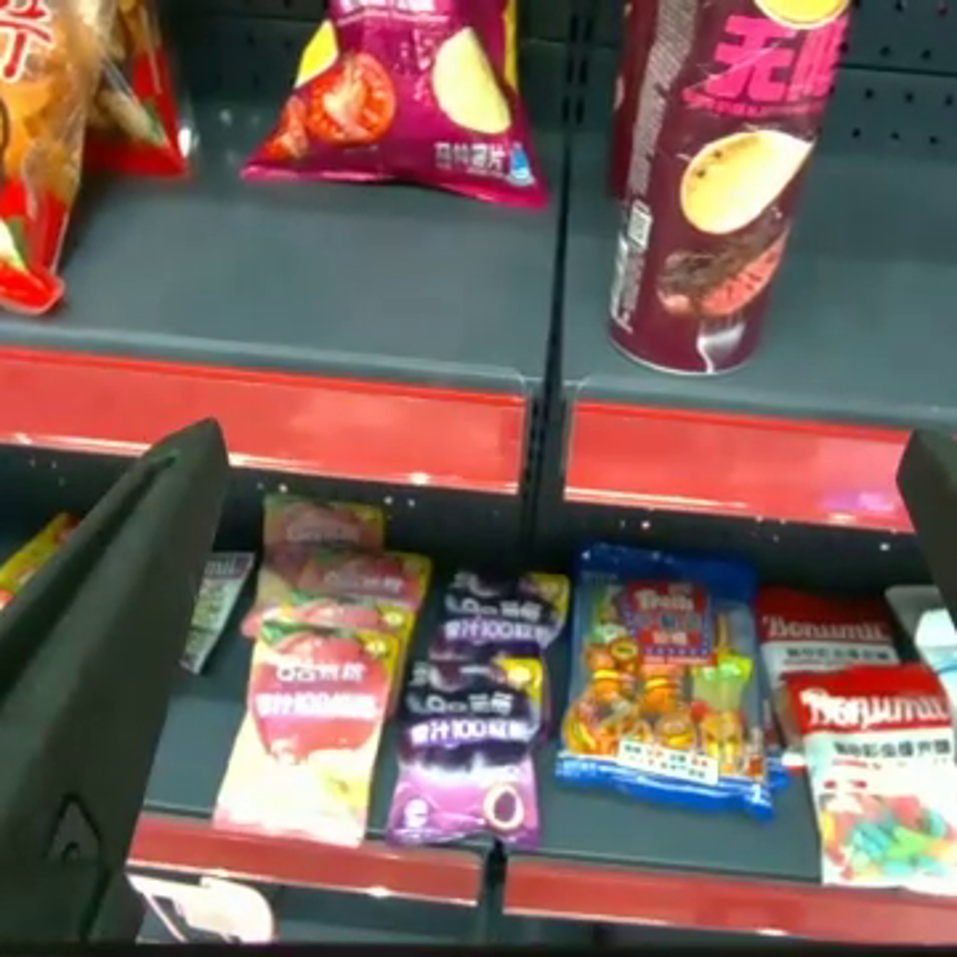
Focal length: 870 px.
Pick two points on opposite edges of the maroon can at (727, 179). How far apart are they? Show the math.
Physical span ≈ 6.1 cm
Opposite edges: (632, 161), (796, 193)
Apparent span = sqrt((796 - 632)^2 + (193 - 161)^2) = 167 px
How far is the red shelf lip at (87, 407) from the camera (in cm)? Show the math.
Physical span ≈ 4.0 cm
Opposite edges: (83, 449), (93, 354)
Apparent span = sqrt((93 - 83)^2 + (449 - 354)^2) = 96 px
Depth = focal length * physical span / apparent span = 870 * 4.0 / 96 = 36.2 cm
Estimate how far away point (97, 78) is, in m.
0.416
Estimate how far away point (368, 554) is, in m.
0.785
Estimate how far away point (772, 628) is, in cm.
75.5
